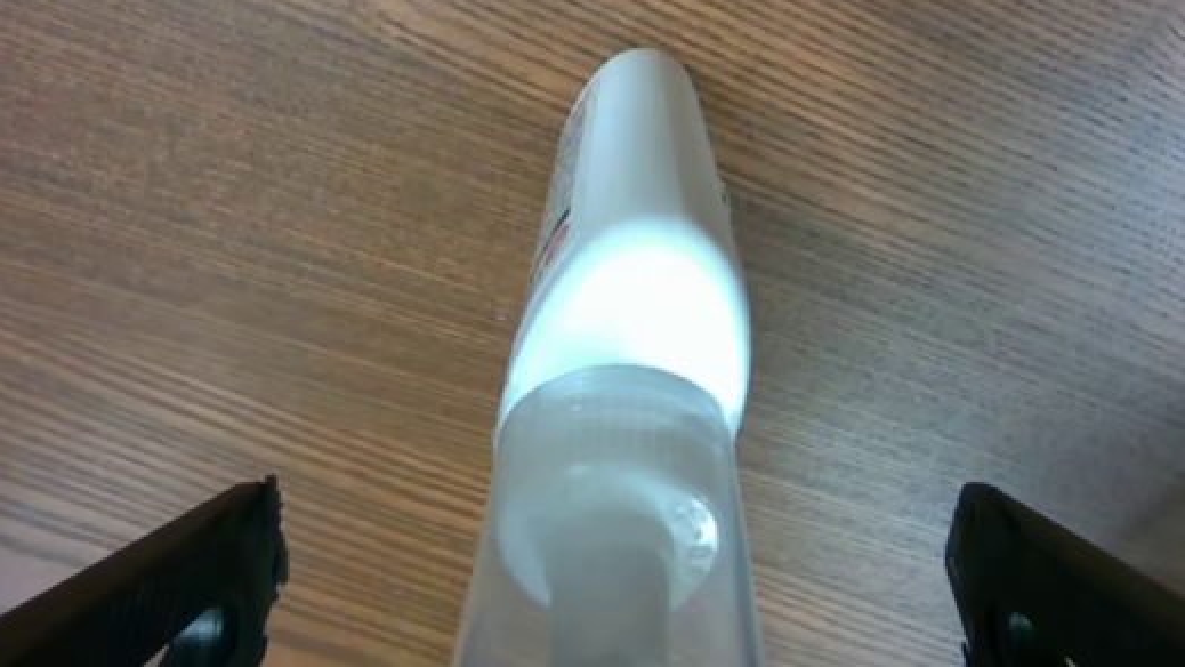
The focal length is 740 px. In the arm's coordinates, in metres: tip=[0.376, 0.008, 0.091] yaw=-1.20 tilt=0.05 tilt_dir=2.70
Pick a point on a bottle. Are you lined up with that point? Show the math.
Bottle: at (610, 579)
Where the gripper would land: (635, 195)
Offset right in the picture ≈ 0.001 m
Offset up in the picture ≈ 0.013 m (measured in the arm's xy plane; from this camera angle, the point appears below the landing spot)
Picture right, in the arm's axes = (cos(yaw), sin(yaw)) = (cos(-1.20), sin(-1.20)) = (0.362, -0.932)
Picture up, in the arm's axes = (-sin(yaw), cos(yaw)) = (0.932, 0.362)
Move = offset right · picture right + offset up · picture up = 0.001 · (0.362, -0.932) + 0.013 · (0.932, 0.362) = (0.012, 0.004) m
Target = tip + move = (0.376, 0.008) + (0.012, 0.004) = (0.388, 0.012) m
Length of the move = √(0.012² + 0.004²) = 0.013 m
Lined up (within 0.02 m)? 0.013 < 0.02, so yes
